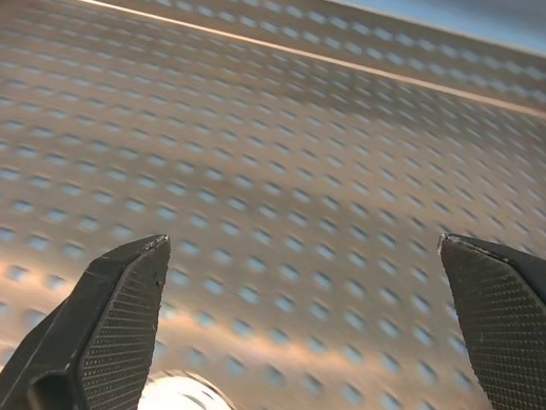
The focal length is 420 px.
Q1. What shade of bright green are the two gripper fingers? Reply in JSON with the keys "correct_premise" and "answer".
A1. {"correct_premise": false, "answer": "The gripper fingers are not green; they are black or dark grey."}

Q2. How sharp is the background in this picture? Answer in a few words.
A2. Somewhat blurry

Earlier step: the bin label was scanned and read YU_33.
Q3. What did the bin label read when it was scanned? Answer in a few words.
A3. YU_33

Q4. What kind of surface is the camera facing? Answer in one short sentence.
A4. It is facing a shiny metal surface with rows of small holes or dimples.

Q5. closer to camera: the point at x=249, y=194 or the point at x=403, y=173?
A5. point at x=249, y=194

Q6. Distance of the point at x=178, y=187 from the lens (meters)? Leave out the unit.
A6. 0.242

Q7. Please compare the steel tray near x=271, y=158 and the point at x=99, y=393 and say which is nearer to the camera.
A7. point at x=99, y=393

